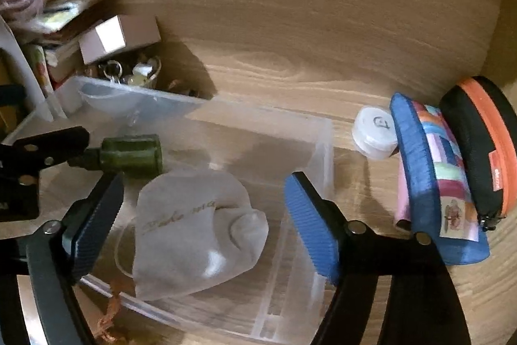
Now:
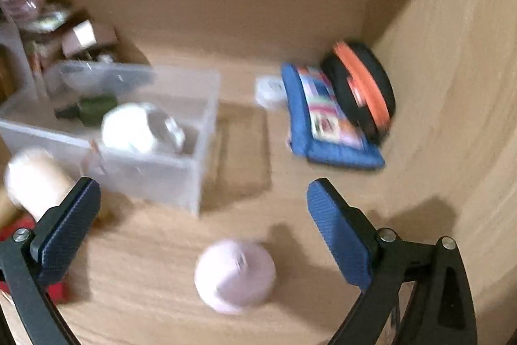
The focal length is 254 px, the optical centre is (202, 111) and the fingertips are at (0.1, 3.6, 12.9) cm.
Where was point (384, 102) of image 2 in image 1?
out of view
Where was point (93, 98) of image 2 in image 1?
[124, 138]
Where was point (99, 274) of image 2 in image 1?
out of view
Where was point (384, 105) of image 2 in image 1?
out of view
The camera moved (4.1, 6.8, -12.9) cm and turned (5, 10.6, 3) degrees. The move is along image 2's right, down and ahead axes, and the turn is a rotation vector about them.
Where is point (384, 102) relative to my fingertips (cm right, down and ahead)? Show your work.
Match in image 1: out of view, so can't triangulate
Depth by eye ≈ 23.7 cm
Right of the camera ≈ 21.0 cm
Down from the camera ≈ -1.0 cm
From the fingertips = (right, down, depth) - fingertips = (21.0, -1.0, 23.7) - (0.1, 3.6, 12.9) = (20.9, -4.6, 10.8) cm
Between the fingers? no
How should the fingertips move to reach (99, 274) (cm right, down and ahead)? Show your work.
Match in image 1: out of view, so can't triangulate
Depth by eye ≈ 17.3 cm
Right of the camera ≈ -8.9 cm
Down from the camera ≈ 14.2 cm
From the fingertips = (right, down, depth) - fingertips = (-8.9, 14.2, 17.3) - (0.1, 3.6, 12.9) = (-9.0, 10.6, 4.4) cm
Between the fingers? no
